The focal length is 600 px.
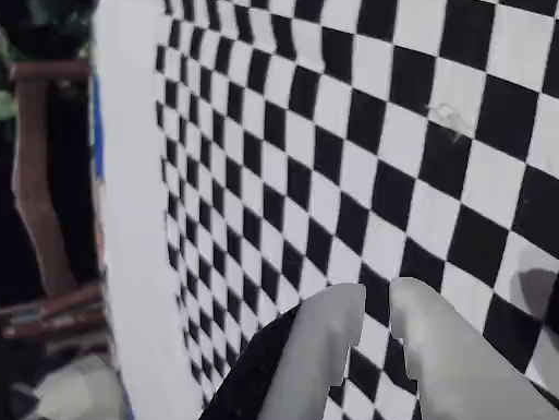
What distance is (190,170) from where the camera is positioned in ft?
1.234

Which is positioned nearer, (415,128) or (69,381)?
(415,128)

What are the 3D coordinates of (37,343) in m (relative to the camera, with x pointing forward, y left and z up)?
(1.462, 0.676, -0.366)

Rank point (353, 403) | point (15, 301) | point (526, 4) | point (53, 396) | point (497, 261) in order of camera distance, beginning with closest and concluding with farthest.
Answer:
point (526, 4)
point (497, 261)
point (353, 403)
point (15, 301)
point (53, 396)

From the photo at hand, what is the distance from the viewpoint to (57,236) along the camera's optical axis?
85.1 centimetres

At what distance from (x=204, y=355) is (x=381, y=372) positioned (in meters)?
0.218

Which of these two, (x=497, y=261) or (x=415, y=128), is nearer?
(x=497, y=261)

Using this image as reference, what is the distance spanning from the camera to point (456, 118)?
0.169 meters

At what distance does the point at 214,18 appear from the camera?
1.034ft

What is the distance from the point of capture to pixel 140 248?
523mm

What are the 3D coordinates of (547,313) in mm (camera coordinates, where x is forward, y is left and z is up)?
(149, -73, -29)

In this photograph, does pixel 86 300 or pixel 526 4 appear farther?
pixel 86 300

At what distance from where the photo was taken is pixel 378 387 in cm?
23.1

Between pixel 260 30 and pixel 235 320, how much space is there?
0.565 feet

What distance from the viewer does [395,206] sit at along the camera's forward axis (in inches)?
7.92

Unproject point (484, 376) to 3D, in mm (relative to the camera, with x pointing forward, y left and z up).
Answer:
(80, -29, -25)

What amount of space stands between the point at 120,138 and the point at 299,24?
33.4 centimetres

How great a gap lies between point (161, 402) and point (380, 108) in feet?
1.574

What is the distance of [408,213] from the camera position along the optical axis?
0.640 ft

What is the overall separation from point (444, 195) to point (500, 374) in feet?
0.346

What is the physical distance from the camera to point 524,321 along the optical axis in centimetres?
15.7

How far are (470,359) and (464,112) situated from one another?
0.326 ft

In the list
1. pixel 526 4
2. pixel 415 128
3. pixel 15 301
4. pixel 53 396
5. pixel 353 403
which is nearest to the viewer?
pixel 526 4
